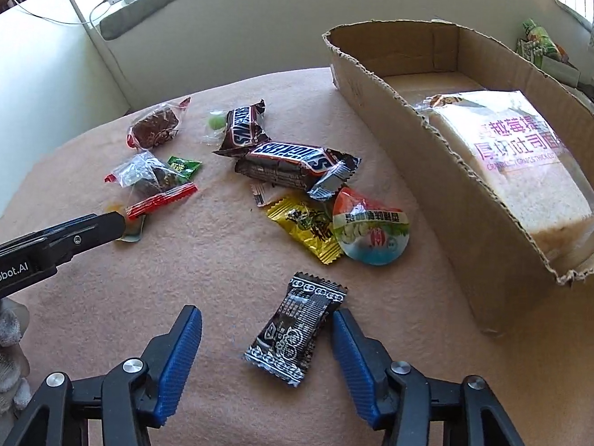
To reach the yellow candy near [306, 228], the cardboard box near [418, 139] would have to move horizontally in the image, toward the left.
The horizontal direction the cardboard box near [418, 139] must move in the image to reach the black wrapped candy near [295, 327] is left.
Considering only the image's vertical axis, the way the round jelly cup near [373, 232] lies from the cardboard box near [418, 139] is down.
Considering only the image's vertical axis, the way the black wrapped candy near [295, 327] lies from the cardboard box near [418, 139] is down.
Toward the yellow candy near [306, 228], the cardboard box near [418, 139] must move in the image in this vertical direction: down.
